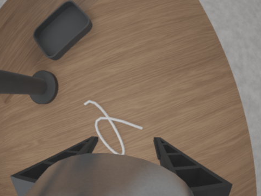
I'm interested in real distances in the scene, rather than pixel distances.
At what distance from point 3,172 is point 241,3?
6.308 ft

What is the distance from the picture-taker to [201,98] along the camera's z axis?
0.388 metres

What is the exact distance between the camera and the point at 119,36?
0.402 m

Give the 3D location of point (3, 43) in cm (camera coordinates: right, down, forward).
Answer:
(-43.3, -18.3, 42.1)

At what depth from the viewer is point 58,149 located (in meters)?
0.403

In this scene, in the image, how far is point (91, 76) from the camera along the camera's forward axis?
15.86 inches

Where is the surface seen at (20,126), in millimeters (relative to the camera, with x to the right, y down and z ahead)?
(-325, 84, 410)

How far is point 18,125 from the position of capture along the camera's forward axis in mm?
411

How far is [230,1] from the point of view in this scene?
3.540ft

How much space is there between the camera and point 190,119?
0.388m

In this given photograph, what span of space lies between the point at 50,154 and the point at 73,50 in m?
0.288

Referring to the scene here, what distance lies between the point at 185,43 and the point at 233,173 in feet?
1.281

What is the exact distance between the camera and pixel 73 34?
1.328 ft

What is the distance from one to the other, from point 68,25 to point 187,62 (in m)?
0.337

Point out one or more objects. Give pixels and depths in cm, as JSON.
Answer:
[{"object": "tray", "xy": [62, 30], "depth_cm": 40.7}]
